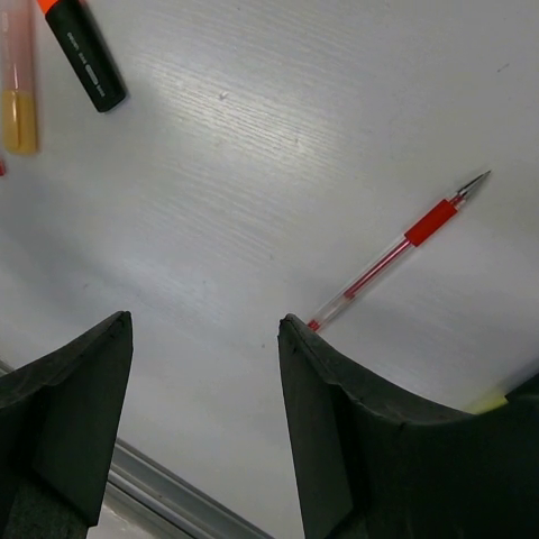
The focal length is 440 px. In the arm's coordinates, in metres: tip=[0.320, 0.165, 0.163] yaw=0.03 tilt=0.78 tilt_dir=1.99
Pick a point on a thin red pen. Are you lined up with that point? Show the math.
Thin red pen: pixel (396, 253)
Where the gripper would land if it went straight down: (292, 261)
Error right in the picture ≈ 0.062 m
Error up in the picture ≈ 0.008 m
Picture right, in the arm's axes = (cos(yaw), sin(yaw)) = (cos(0.03), sin(0.03)) = (1.000, 0.030)
Picture up, in the arm's axes = (-sin(yaw), cos(yaw)) = (-0.030, 1.000)
Move = error right * picture right + error up * picture up = 0.062 * (1.000, 0.030) + 0.008 * (-0.030, 1.000) = (0.062, 0.010) m
Target = tip + move = (0.320, 0.165) + (0.062, 0.010) = (0.382, 0.175) m
Distance to move = sqrt(0.062^2 + 0.010^2) = 0.063 m
Lined up (within 0.02 m)? 0.063 >= 0.02, so no
